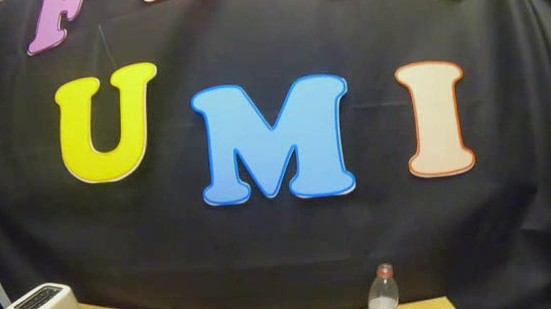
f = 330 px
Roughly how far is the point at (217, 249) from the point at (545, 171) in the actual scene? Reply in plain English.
Around 88.7 centimeters.

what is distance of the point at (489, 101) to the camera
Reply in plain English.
Estimated at 67.4 centimeters.

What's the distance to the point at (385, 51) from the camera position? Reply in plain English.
The camera is 70.5 centimeters from the point at (385, 51).

